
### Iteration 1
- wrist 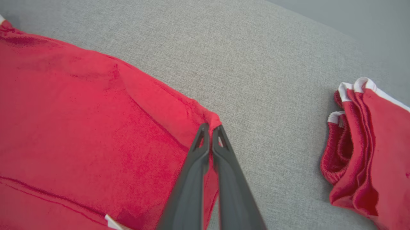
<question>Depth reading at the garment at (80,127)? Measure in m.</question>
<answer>0.159</answer>

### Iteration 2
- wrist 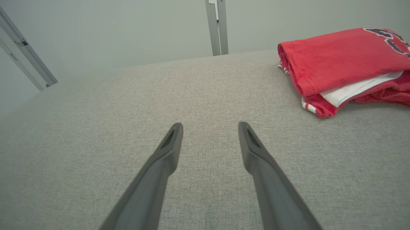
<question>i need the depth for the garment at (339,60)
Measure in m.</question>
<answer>0.217</answer>
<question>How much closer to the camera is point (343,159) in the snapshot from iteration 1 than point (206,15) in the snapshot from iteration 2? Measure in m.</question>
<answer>0.474</answer>
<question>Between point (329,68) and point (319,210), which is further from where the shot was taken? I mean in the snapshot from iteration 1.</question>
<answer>point (329,68)</answer>
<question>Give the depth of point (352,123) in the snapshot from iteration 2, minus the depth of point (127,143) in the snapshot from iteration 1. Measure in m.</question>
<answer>0.034</answer>
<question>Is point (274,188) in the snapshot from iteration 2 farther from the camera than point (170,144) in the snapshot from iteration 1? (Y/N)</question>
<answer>N</answer>
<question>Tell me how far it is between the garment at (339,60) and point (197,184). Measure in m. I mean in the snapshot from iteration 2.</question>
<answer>0.254</answer>
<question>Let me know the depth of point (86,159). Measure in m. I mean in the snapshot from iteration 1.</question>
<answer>0.153</answer>
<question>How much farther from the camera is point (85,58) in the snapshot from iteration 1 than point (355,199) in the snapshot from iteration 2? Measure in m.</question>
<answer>0.027</answer>
